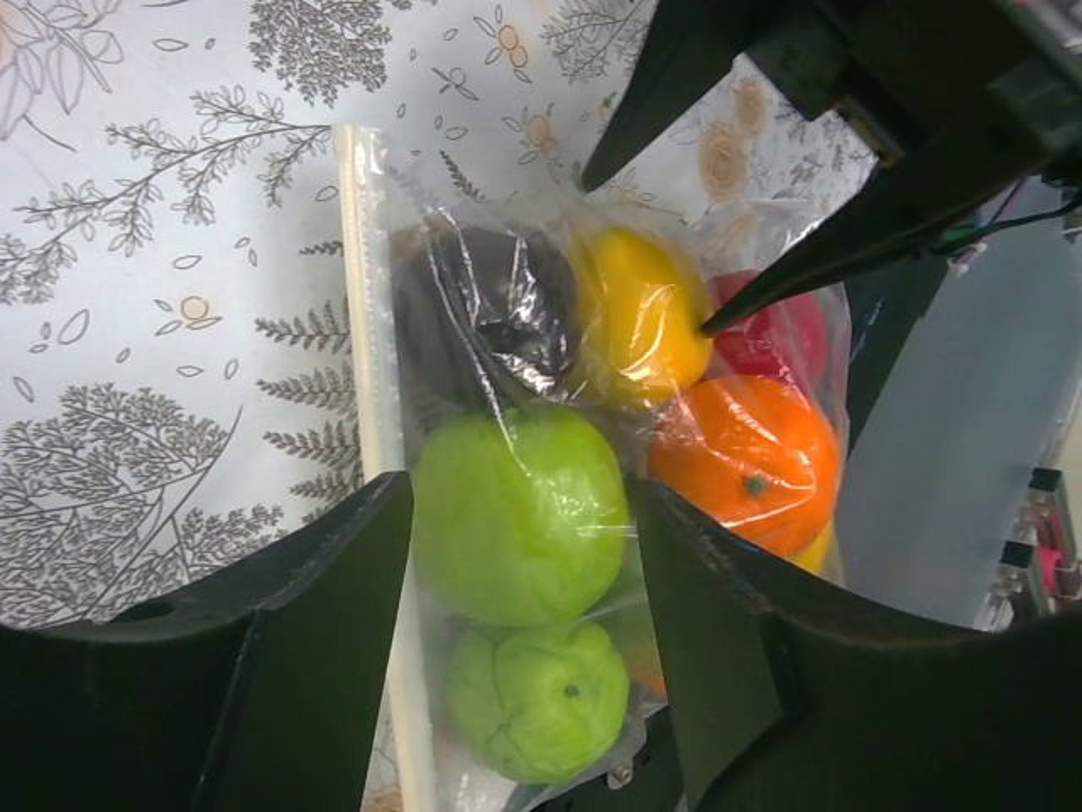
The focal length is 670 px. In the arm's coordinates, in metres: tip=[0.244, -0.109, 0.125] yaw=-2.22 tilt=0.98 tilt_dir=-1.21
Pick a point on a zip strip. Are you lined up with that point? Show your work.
Zip strip: pixel (357, 339)
Spot straight below the gripper: (377, 452)
Gap right in the image ≈ -0.005 m
Gap up in the image ≈ 0.035 m
Image right, in the arm's axes = (cos(yaw), sin(yaw)) = (cos(-2.22), sin(-2.22)) = (-0.605, -0.797)
Image up, in the arm's axes = (-sin(yaw), cos(yaw)) = (0.797, -0.605)
Move = gap right · image right + gap up · image up = -0.005 · (-0.605, -0.797) + 0.035 · (0.797, -0.605) = (0.031, -0.017) m
Goal = tip + move = (0.244, -0.109) + (0.031, -0.017) = (0.275, -0.126) m
Distance to move = √(0.031² + (-0.017)²) = 0.035 m
Lined up (within 0.02 m)? 0.035 ≥ 0.02, so no
